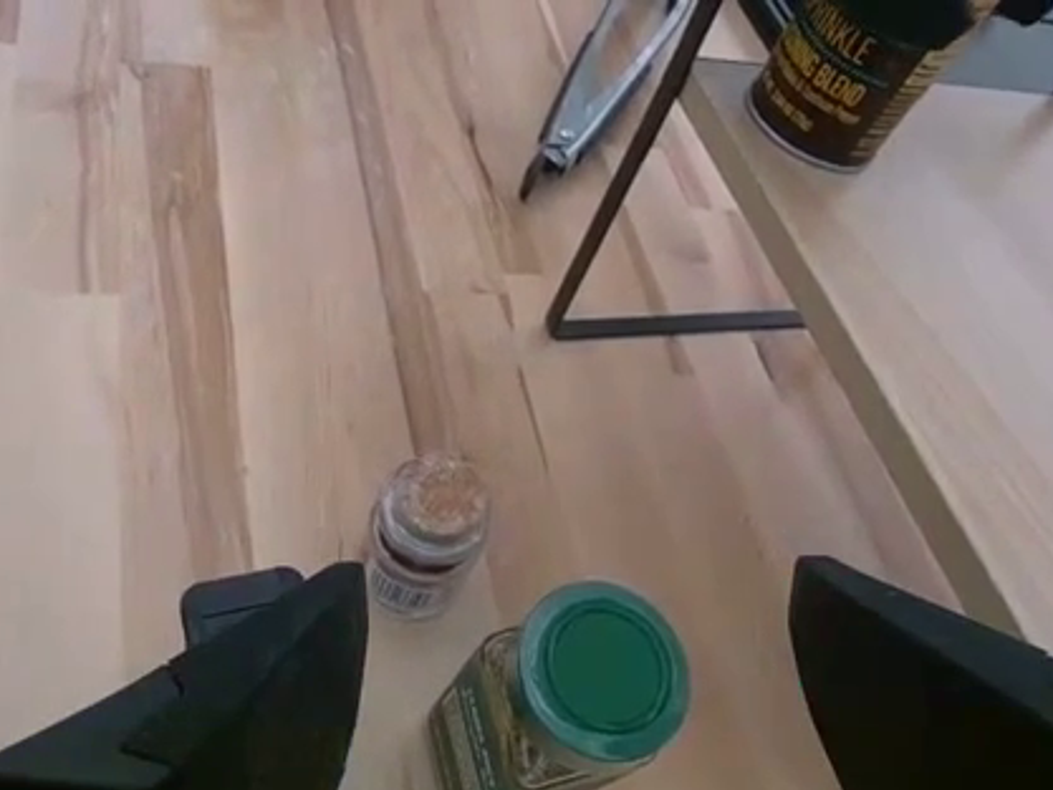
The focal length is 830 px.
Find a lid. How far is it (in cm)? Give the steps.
Location: (602, 652)
Edge pixels: (604, 584), (604, 760)
Size in pixels = 760 − 584 = 176 px
Physical size ≈ 4.3 cm
Depth = focal length × physical size ÷ size in pixels = 830 × 4.3 ÷ 176 = 20.3 cm
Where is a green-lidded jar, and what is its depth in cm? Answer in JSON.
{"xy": [561, 705], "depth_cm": 19.0}
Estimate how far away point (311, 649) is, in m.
0.083
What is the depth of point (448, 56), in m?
0.504
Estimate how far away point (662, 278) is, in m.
0.450
